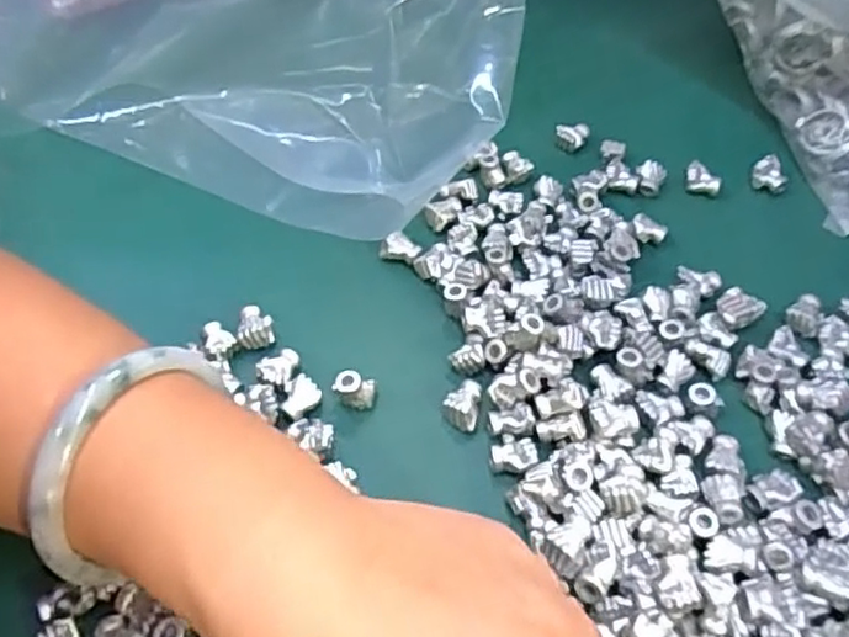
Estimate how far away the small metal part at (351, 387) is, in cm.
30.6
